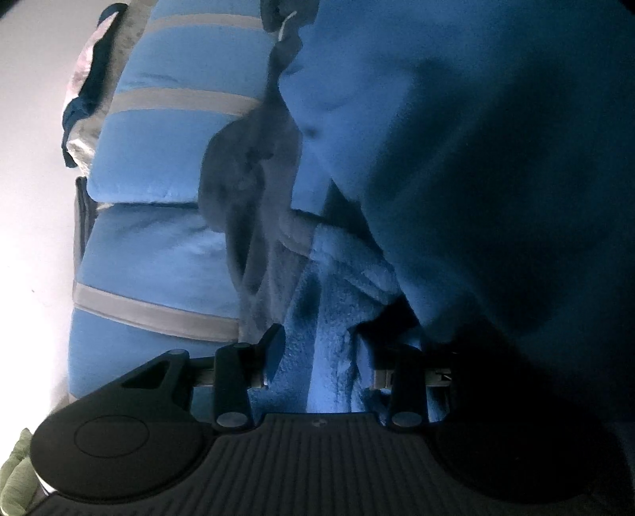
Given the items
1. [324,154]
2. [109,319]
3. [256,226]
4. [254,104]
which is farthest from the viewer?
[254,104]

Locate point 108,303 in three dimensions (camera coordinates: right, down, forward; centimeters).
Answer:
(-35.9, 6.3, 40.1)

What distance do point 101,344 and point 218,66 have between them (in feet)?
1.791

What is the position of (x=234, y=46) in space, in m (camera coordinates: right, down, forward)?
(-0.168, -0.433, 0.441)

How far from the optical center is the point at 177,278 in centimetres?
43.1

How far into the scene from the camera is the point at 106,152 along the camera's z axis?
0.413 meters

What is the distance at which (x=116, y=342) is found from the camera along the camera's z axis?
395mm

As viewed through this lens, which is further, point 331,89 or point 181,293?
point 181,293

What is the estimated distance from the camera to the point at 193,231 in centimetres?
44.1

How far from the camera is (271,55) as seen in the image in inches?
15.12

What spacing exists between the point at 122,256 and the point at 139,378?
44.2cm

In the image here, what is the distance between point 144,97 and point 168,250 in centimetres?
30.4

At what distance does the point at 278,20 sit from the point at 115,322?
0.619 m

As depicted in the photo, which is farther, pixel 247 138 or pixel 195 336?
pixel 195 336

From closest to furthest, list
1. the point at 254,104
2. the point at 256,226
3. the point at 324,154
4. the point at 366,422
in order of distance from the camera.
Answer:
the point at 366,422
the point at 324,154
the point at 256,226
the point at 254,104

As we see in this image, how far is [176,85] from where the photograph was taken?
421mm

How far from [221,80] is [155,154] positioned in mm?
181

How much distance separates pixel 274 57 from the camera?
37.4 cm

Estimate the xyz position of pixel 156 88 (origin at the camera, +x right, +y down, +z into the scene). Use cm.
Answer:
(-30.7, -33.3, 41.3)

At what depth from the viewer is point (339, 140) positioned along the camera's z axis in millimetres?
165

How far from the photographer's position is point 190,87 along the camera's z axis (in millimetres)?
428

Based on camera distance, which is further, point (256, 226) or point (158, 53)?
point (158, 53)
